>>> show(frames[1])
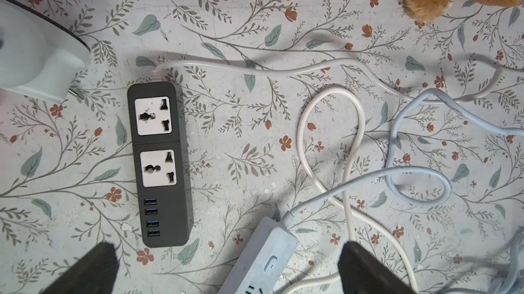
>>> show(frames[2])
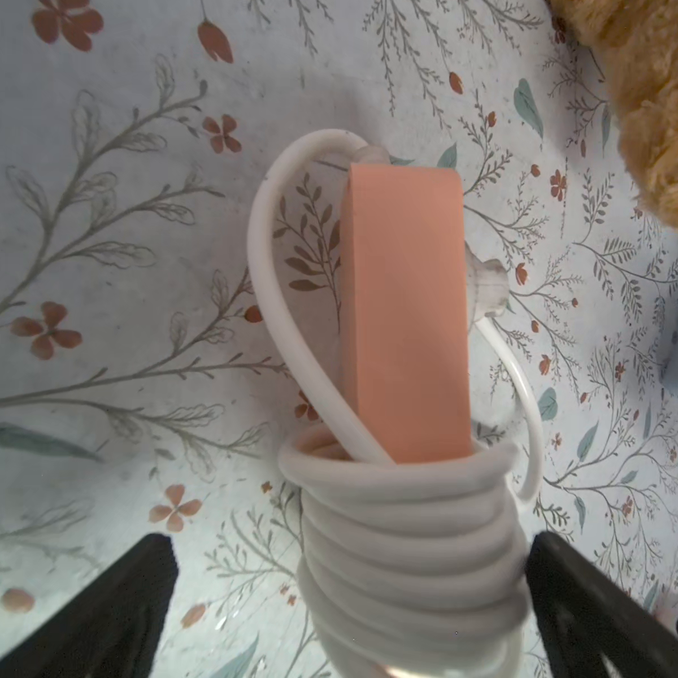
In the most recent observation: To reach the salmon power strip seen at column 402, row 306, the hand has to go right.
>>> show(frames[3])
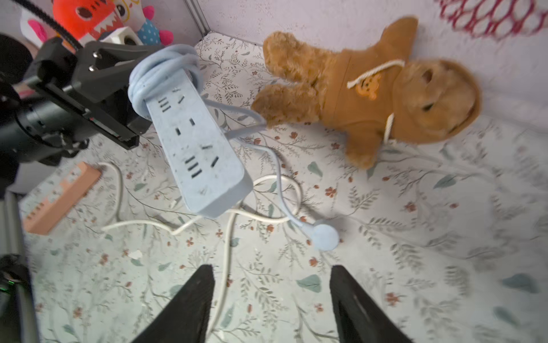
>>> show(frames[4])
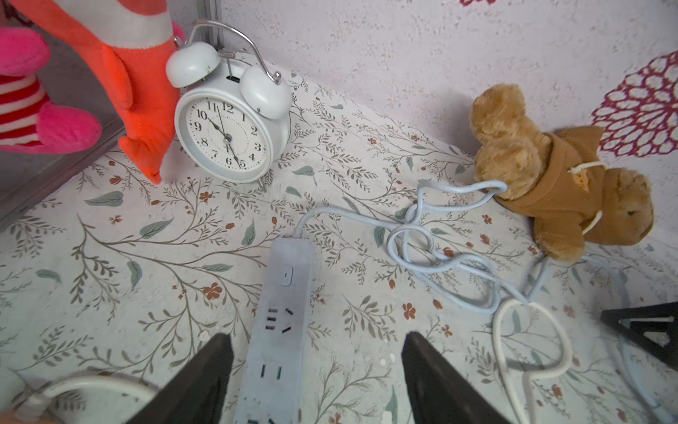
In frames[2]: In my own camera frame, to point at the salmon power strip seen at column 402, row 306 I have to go up.
